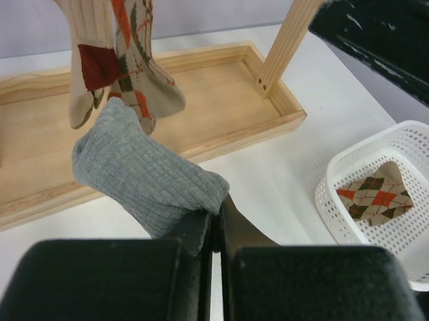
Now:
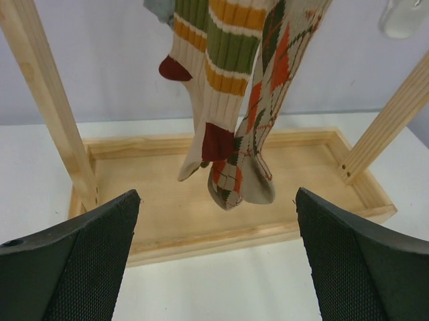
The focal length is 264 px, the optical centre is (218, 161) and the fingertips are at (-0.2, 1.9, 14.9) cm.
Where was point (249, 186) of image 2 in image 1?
[156, 102]
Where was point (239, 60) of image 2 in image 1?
out of view
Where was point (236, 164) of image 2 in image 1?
[133, 88]
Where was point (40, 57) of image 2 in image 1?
out of view
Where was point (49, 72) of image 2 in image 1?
out of view
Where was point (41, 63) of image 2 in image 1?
out of view
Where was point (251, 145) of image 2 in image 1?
[139, 57]
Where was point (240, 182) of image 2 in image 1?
[145, 104]
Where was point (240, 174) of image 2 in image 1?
[141, 96]
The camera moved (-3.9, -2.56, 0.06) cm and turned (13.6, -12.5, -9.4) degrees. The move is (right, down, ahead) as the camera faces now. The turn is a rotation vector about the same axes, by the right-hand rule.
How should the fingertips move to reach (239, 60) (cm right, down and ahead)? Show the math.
In image 1: out of view, so can't triangulate
Depth by eye ≈ 22.4 cm
Right of the camera = (x − centre x) × depth / focal length = (239 − 218) × 22.4 / 264 = 1.8 cm
Down from the camera = (y − centre y) × depth / focal length = (60 − 161) × 22.4 / 264 = -8.6 cm
From the fingertips = (right, down, depth) − fingertips = (1.8, -8.6, 22.4) − (-0.2, 1.9, 14.9) = (2.0, -10.5, 7.5) cm
Between the fingers? no
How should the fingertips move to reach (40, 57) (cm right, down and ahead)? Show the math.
In image 1: out of view, so can't triangulate
Depth by eye ≈ 23.8 cm
Right of the camera ≈ -16.3 cm
Down from the camera ≈ -9.5 cm
From the fingertips = (right, down, depth) − fingertips = (-16.3, -9.5, 23.8) − (-0.2, 1.9, 14.9) = (-16.1, -11.4, 8.9) cm
Between the fingers? no
